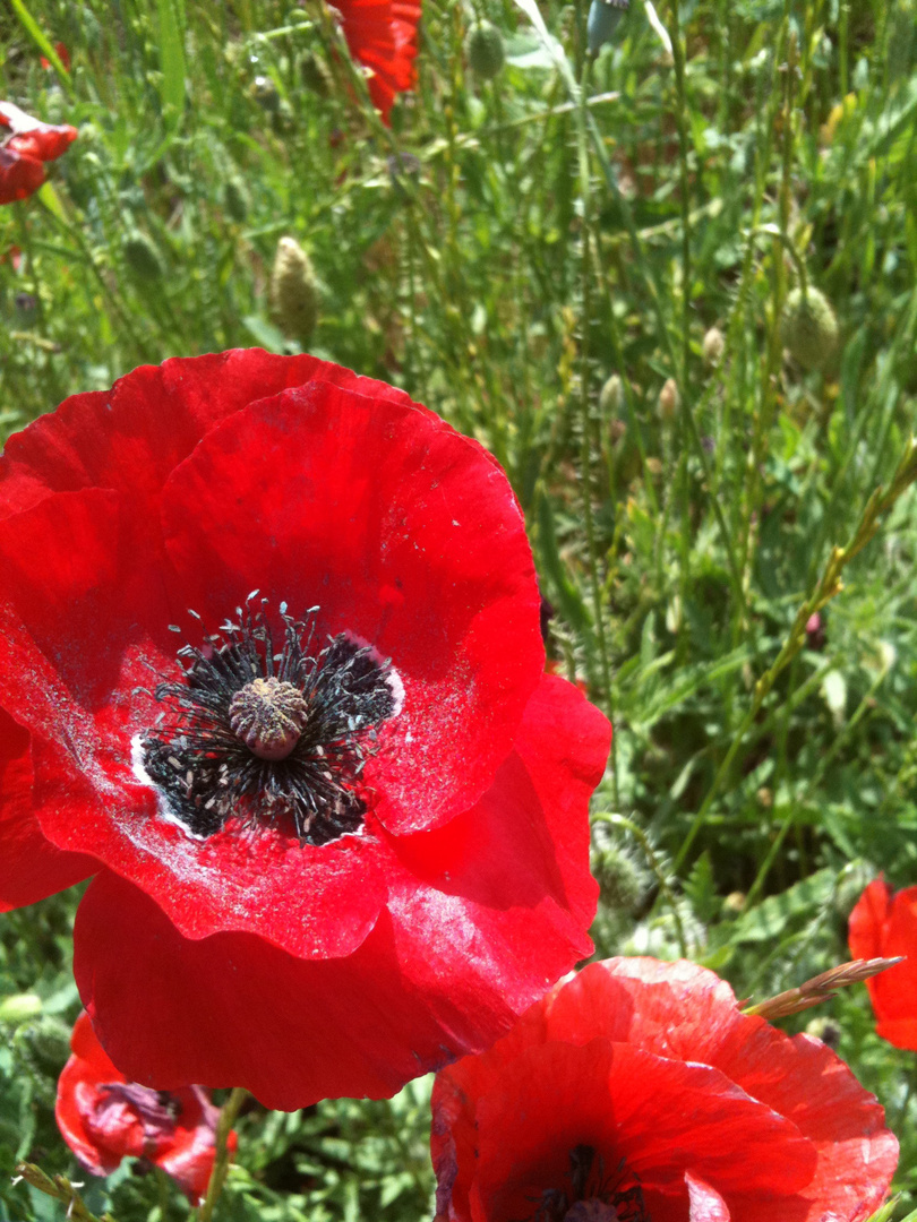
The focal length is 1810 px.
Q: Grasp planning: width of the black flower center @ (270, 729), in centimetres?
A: Close to 3.0 cm.
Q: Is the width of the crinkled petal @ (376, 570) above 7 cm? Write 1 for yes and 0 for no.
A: 0
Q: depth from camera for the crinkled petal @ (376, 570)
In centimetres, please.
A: It's 19.8 cm away.
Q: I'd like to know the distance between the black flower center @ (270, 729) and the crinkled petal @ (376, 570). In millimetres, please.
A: Just about 21 mm.
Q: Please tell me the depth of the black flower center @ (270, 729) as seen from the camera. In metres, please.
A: The camera is 0.195 m from the black flower center @ (270, 729).
